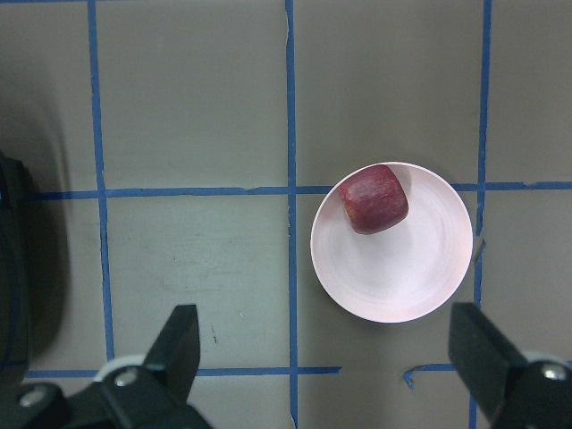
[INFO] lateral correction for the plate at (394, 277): right 109 millimeters
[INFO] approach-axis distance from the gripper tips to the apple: 298 millimeters
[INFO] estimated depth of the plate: 533 millimeters
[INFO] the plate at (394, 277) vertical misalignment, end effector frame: down 119 millimeters
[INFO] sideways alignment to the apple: right 71 millimeters
